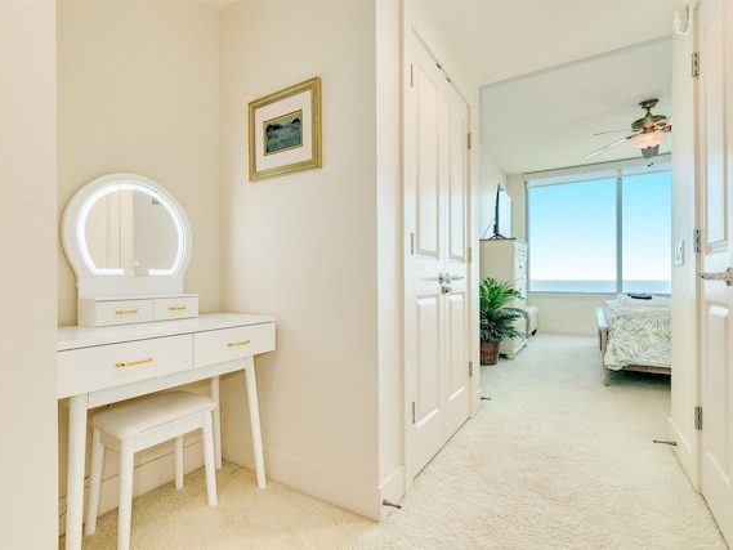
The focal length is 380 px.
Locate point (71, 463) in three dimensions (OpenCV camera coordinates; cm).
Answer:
(-91, 58, 117)

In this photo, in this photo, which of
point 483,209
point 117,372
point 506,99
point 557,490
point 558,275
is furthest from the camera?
point 558,275

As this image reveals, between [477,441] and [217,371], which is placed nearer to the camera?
[217,371]

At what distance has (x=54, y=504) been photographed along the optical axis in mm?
868

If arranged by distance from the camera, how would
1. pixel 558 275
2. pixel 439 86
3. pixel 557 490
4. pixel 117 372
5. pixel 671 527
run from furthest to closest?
pixel 558 275
pixel 439 86
pixel 557 490
pixel 671 527
pixel 117 372

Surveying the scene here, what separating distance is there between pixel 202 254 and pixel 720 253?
2254mm

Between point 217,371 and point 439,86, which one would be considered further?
point 439,86

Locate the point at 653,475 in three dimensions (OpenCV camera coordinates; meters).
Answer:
(1.36, 0.95, 1.81)

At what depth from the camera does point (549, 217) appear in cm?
634

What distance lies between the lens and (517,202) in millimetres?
6511

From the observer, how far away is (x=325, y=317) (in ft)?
5.46

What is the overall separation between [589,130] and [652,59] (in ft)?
5.05

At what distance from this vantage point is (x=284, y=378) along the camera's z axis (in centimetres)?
179

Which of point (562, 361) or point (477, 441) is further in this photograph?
point (562, 361)

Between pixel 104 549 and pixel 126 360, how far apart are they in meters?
0.72

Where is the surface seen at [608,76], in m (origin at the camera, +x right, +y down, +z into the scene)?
(2.07, -1.69, 3.27)

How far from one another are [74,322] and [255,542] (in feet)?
3.58

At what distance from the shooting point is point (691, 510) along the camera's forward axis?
1536 millimetres

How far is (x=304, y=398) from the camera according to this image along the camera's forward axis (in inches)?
67.7

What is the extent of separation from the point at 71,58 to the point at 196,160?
1.99 feet

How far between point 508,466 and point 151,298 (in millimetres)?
1853

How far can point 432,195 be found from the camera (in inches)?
79.8

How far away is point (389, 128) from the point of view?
5.33 feet
